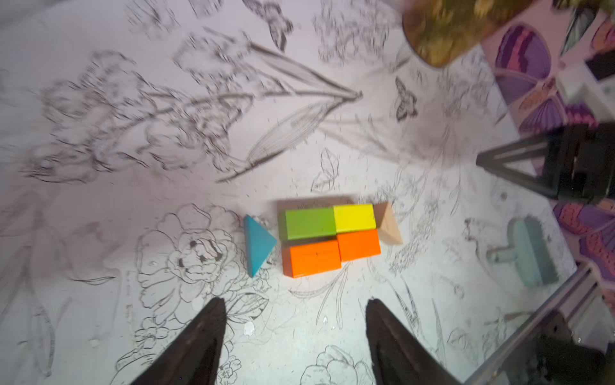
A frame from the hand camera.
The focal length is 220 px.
Query: Relative to where the hand is now, is the plain tan wooden wedge at (388, 225) left or right?
Result: Right
Query: Exercise: find the lateral displacement from the fingertips to the teal wooden wedge at (258, 245). A rough figure will do.
Result: Left: 4 cm
Query: the depth at the teal wooden wedge at (258, 245)? A rough figure will do.
Result: 22 cm
Query: Tell me the along-axis distance from the gripper's tips to the plain tan wooden wedge at (388, 225). A rough figure will do.
Result: 17 cm
